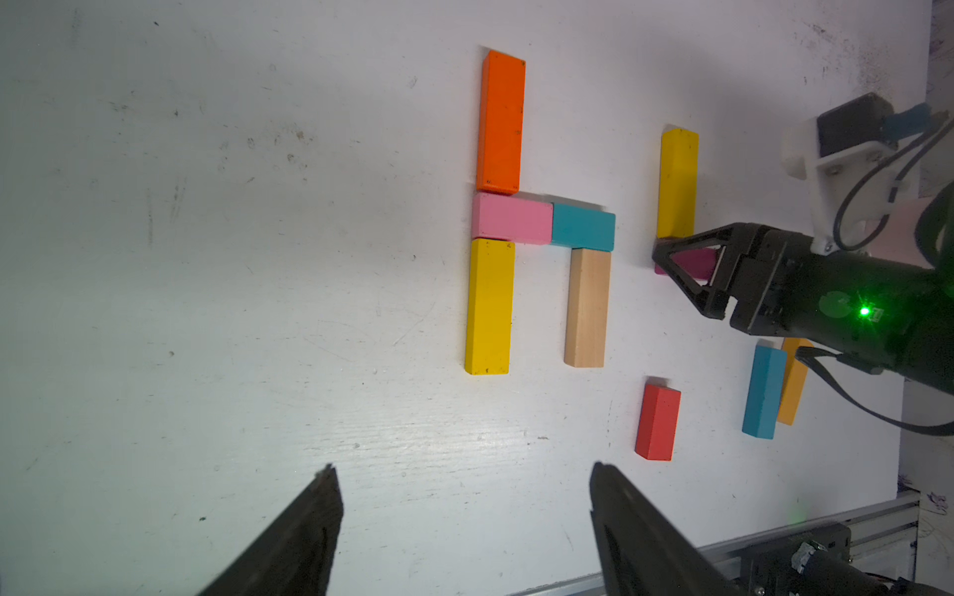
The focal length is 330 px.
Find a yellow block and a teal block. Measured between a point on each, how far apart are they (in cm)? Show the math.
Yellow block: pixel (492, 253), depth ~ 23.2 cm
Teal block: pixel (584, 228), depth ~ 25.8 cm
Gap in the image plane ~ 7.6 cm
Depth gap = 25.8 - 23.2 = 2.6 cm
Straight-line distance = sqrt(gap in the image plane**2 + depth gap**2) = sqrt(7.6**2 + 2.6**2) = 8.0 cm
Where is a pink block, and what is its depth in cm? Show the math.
Location: (508, 218)
Edge pixels: (472, 214), (552, 222)
Size in the image = sqrt((552 - 472)**2 + (222 - 214)**2) = 80 px
True size ~ 6.0 cm
Distance from the camera = focal length * true size / size in the image = 330 * 6.0 / 80 = 24.8 cm
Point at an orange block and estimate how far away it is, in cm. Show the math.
Location: (505, 69)
Edge pixels: (479, 121), (521, 123)
Size in the image = sqrt((521 - 479)**2 + (123 - 121)**2) = 42 px
True size ~ 3.0 cm
Distance from the camera = focal length * true size / size in the image = 330 * 3.0 / 42 = 23.6 cm
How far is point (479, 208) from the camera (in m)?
0.229
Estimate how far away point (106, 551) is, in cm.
17.9
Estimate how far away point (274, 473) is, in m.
0.205
